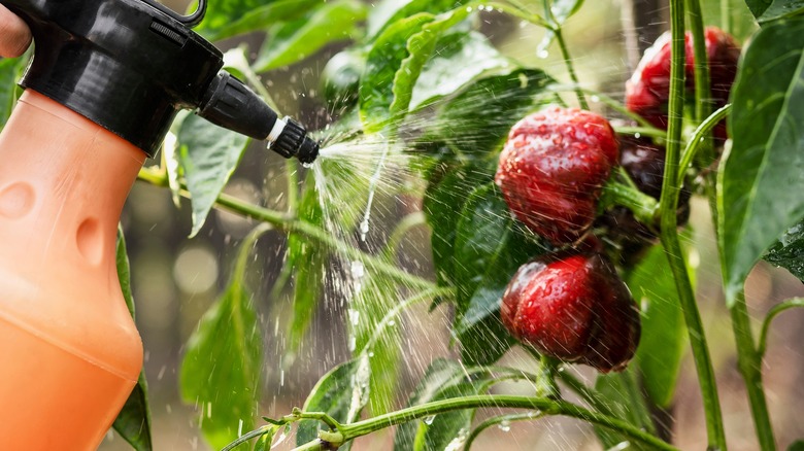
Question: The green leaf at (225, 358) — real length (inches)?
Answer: 4.8

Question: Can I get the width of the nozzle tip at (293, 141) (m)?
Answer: 0.014

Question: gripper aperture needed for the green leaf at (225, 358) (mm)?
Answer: 41

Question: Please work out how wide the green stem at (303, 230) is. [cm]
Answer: 0.5

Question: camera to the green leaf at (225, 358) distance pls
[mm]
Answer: 744

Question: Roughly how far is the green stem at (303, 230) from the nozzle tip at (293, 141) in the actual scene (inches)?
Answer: 6.3

